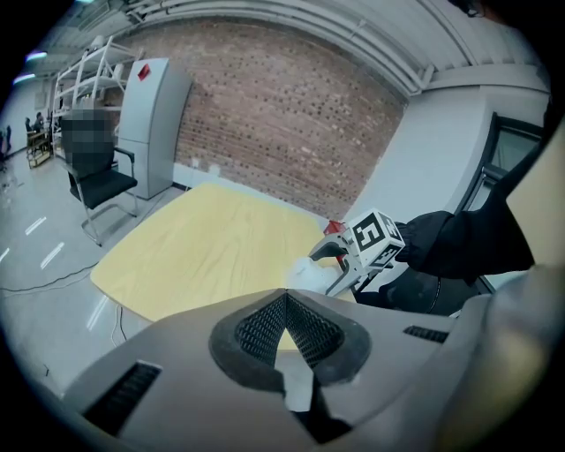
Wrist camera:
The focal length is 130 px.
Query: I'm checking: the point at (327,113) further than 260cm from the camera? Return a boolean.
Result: false
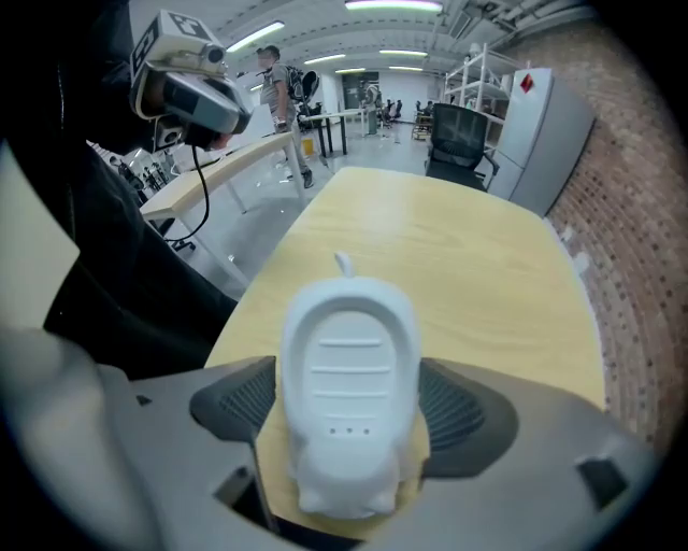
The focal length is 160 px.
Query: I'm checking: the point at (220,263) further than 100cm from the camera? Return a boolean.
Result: false
